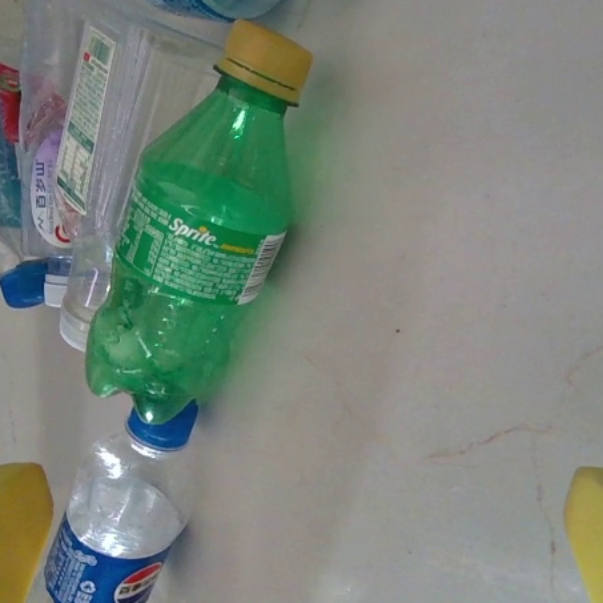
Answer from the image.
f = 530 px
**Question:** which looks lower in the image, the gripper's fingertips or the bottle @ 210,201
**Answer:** The gripper's fingertips.

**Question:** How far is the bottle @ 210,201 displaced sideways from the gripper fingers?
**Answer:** 3.3 centimeters to the left.

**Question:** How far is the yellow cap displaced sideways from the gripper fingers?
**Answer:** 1.6 centimeters to the left.

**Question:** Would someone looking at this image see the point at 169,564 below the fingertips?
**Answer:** Yes.

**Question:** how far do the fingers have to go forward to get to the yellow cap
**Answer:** About 11.8 centimeters.

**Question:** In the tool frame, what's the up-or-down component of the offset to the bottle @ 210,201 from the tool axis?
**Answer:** 2.4 centimeters up.

